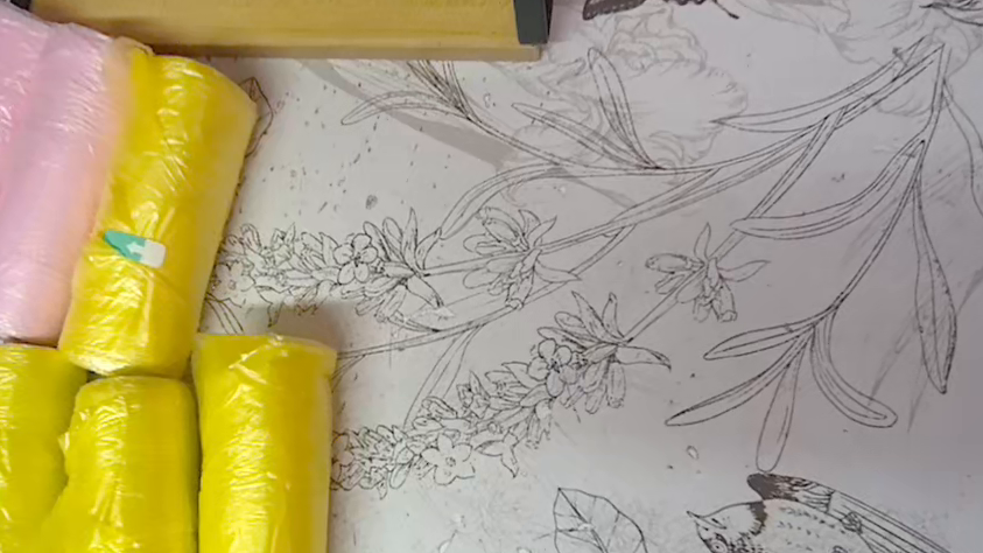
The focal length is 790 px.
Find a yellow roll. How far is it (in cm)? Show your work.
Location: (261, 376)
Edge pixels: (199, 538), (327, 538)
Apparent span = 327 - 199 = 128 px
Actual span ~ 5.0 cm
Depth = focal length * actual span / apparent span = 790 * 5.0 / 128 = 30.9 cm
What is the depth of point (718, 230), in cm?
32.7
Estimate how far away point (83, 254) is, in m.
0.348
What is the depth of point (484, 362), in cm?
33.8
